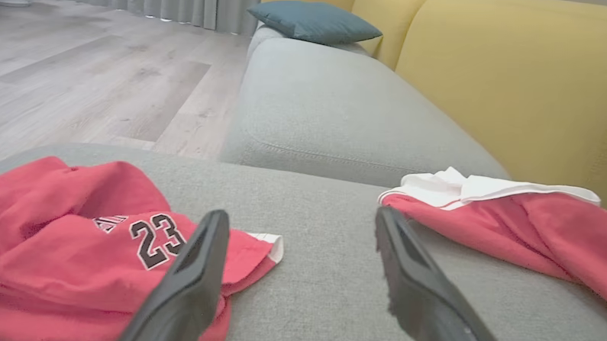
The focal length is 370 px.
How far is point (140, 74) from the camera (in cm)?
185.7
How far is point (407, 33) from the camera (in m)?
1.55
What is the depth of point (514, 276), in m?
0.34
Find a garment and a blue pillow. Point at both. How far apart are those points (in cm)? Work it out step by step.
Garment: pixel (22, 273), depth ~ 18.4 cm
Blue pillow: pixel (314, 21), depth ~ 160.5 cm
Difference in the image plane ~ 78.8 cm
Depth difference = 160.5 - 18.4 = 142.1 cm
Straight-line distance = sqrt(difference in the image plane**2 + depth difference**2) = sqrt(78.8**2 + 142.1**2) = 162.5 cm
